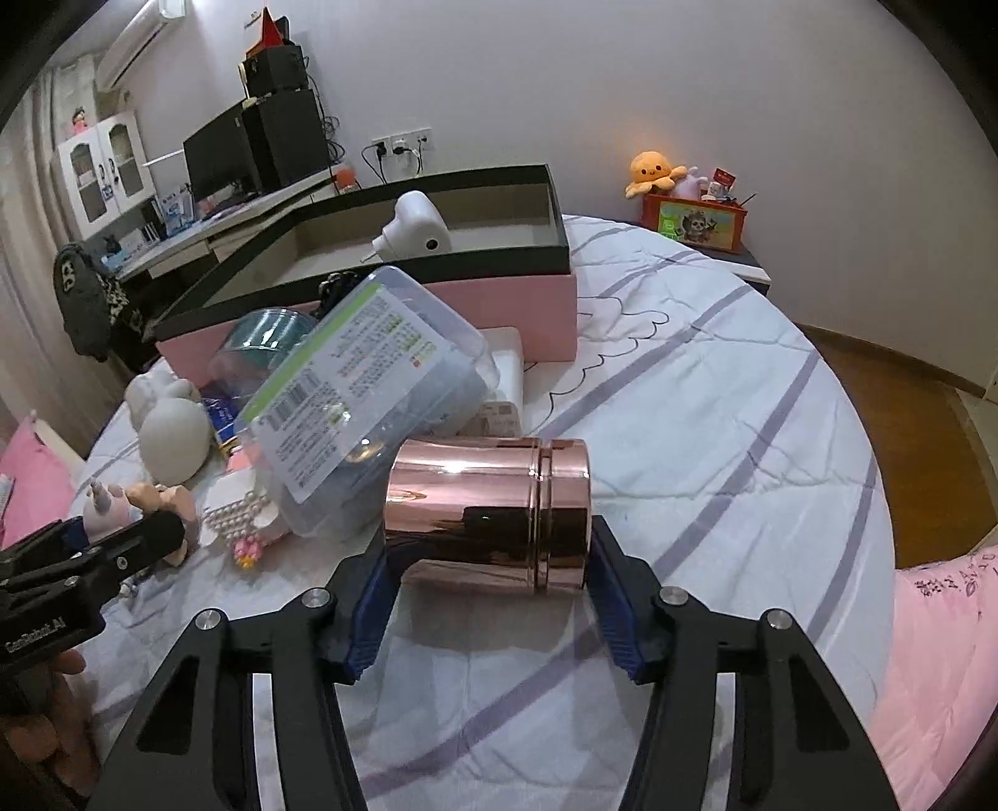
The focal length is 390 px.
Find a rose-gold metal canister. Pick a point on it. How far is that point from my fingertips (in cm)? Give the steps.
Where the fingertips would meet: pixel (494, 534), depth ≈ 12.9 cm
Rose-gold metal canister: pixel (490, 513), depth ≈ 9.4 cm
Ahead = object depth - fingertip depth = 9.4 - 12.9 = -3.5 cm
Right of the fingertips ≈ -0.1 cm
Down from the fingertips ≈ -1.5 cm
Total distance = √(ahead² + right² + down²) = √((-3.5)² + (-0.1)² + (-1.5)²) = 3.8 cm
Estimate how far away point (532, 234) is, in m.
0.301
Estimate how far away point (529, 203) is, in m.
0.322
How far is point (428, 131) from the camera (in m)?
1.068
